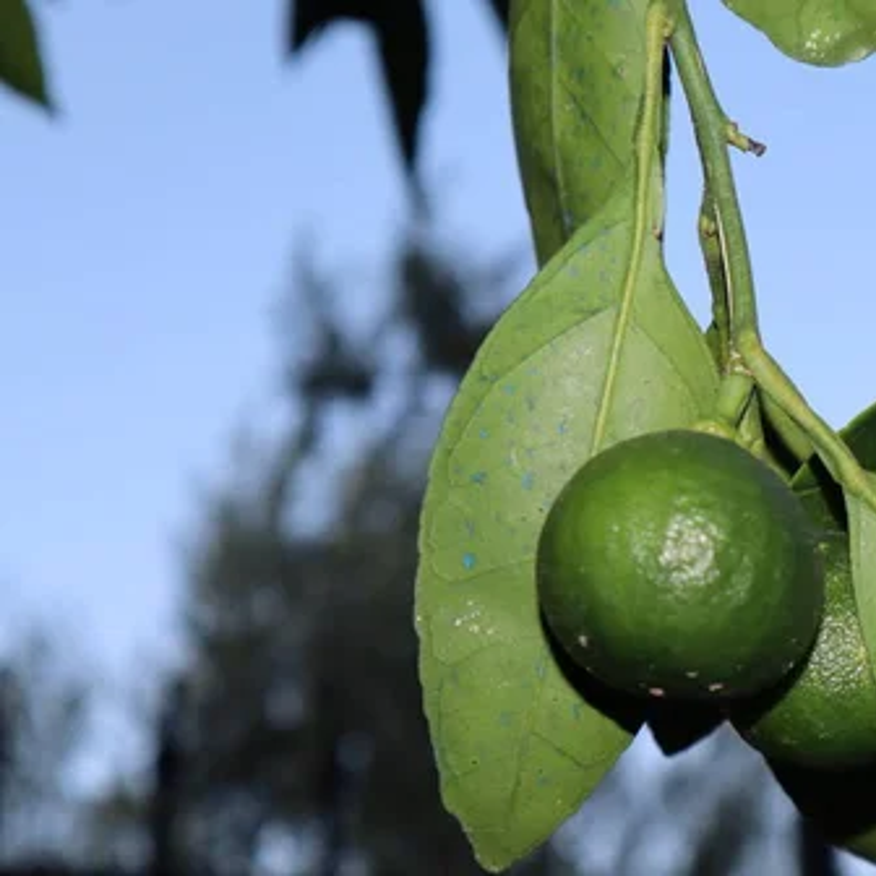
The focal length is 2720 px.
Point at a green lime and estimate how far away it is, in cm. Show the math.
Location: (679, 569)
Edge pixels: (548, 514), (817, 627)
Span in pixels = sqrt((817 - 548)^2 + (627 - 514)^2) = 292 px
Real span ≈ 4.1 cm
Depth = focal length * real span / span in pixels = 2720 * 4.1 / 292 = 38.2 cm
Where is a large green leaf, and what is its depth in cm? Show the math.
Location: (501, 499)
Edge pixels: (481, 859), (627, 181)
Span in pixels = sqrt((627 - 481)^2 + (859 - 181)^2) = 694 px
Real span ≈ 10.0 cm
Depth = focal length * real span / span in pixels = 2720 * 10.0 / 694 = 39.2 cm
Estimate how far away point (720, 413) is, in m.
0.403
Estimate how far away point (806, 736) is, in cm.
40.1
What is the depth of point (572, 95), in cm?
43.8
